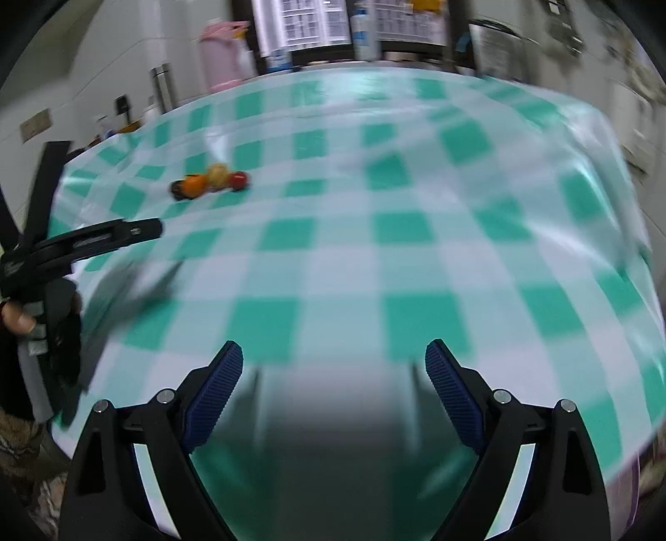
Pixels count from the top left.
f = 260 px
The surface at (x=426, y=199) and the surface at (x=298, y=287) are 182 millimeters apart.
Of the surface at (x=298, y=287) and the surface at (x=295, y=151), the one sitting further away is the surface at (x=295, y=151).
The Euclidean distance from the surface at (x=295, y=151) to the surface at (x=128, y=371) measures 385 millimeters.
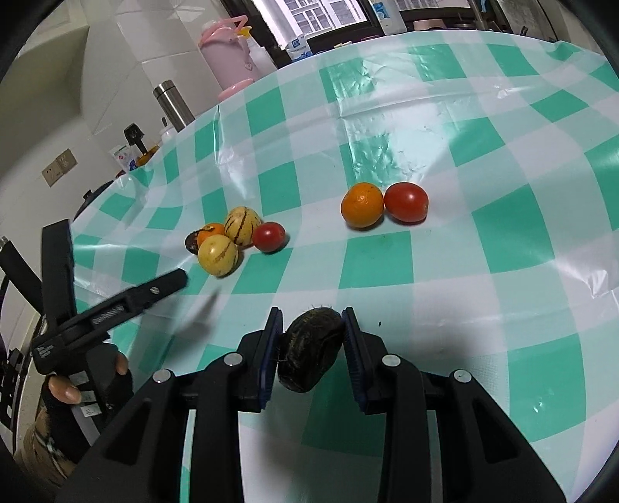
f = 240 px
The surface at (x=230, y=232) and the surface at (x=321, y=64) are 236 millimeters apart.
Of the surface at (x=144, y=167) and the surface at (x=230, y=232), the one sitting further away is the surface at (x=144, y=167).
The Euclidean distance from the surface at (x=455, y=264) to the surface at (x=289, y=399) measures 142 millimeters.
